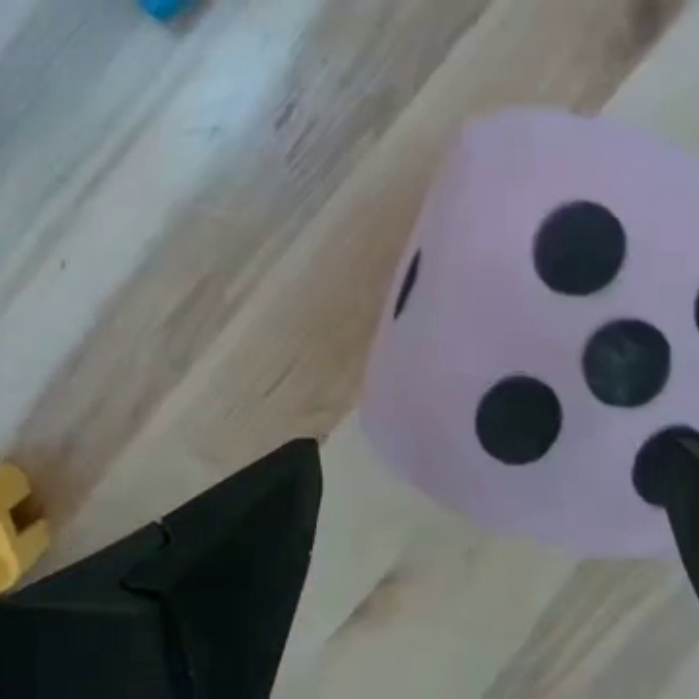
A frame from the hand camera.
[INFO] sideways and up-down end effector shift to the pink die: right 18 millimetres and up 22 millimetres
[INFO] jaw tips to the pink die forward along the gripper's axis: 13 millimetres
